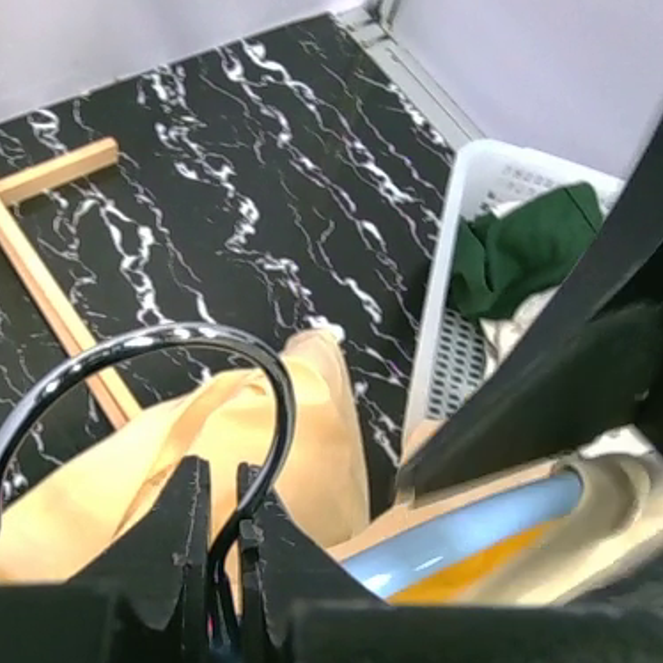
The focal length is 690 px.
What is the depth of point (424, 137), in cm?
76.1
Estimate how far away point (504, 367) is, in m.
0.18
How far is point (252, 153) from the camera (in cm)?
71.6
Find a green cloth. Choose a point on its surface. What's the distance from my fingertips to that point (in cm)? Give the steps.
Where the fingertips would meet: at (231, 475), depth: about 14.9 cm
Green cloth: at (523, 247), depth: about 58.0 cm
Ahead = object depth - fingertip depth = 58.0 - 14.9 = 43.1 cm
Right of the fingertips: about 24.1 cm
Down from the fingertips: about -13.6 cm
Distance = sqrt(ahead^2 + right^2 + down^2) = sqrt(43.1^2 + 24.1^2 + (-13.6)^2) = 51.2 cm
